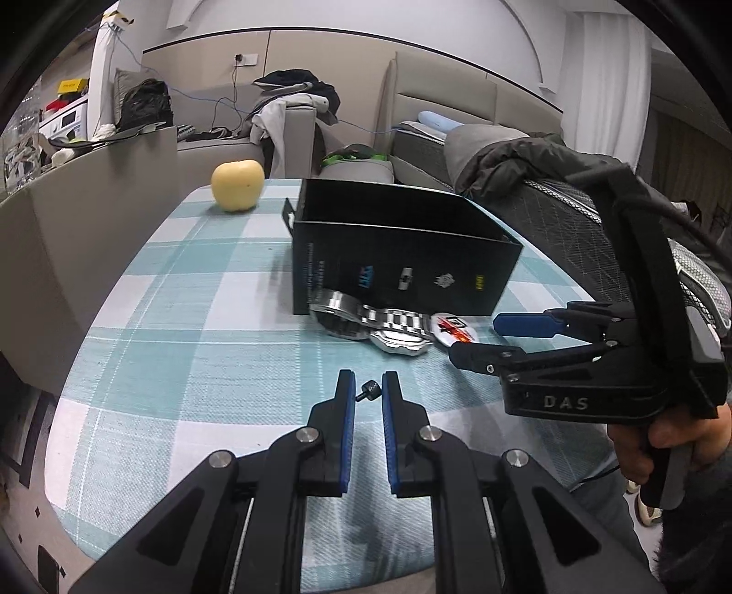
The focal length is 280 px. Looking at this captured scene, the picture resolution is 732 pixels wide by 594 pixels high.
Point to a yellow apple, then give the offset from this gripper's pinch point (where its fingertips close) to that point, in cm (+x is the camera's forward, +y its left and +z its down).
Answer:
(238, 185), offset (17.5, 16.1, -19.5)

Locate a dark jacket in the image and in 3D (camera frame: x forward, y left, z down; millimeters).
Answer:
(549, 160), at (573, -509, -419)

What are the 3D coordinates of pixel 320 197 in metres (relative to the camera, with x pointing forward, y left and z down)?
(0.258, 0.044, -0.112)

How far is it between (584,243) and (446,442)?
0.731 metres

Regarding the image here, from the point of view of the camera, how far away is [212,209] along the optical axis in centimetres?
34.5

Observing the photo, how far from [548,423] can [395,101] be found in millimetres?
2019

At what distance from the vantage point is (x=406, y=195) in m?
0.268

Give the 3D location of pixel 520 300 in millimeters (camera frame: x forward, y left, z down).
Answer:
(268, -165, -12)

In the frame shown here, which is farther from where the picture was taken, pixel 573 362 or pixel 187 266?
pixel 187 266

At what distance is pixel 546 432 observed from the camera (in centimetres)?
14.7

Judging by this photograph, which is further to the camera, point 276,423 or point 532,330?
point 532,330

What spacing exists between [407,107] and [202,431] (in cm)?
207.8

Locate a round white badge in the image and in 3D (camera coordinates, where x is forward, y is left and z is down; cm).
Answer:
[455,330], at (20.2, -6.7, 1.4)

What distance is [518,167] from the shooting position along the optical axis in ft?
2.178

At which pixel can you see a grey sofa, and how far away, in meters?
(284, 133), 1.071 meters

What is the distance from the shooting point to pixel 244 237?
28.7cm

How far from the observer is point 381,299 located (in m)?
0.206

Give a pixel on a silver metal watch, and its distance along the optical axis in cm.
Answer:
(380, 327), 18.4 cm

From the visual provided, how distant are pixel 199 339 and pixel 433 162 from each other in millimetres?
1352

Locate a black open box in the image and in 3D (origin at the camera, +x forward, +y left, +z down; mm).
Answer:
(403,256), at (184, -25, -37)

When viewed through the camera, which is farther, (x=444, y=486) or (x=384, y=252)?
(x=384, y=252)

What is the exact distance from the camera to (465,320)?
0.226m

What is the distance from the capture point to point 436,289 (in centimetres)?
20.8
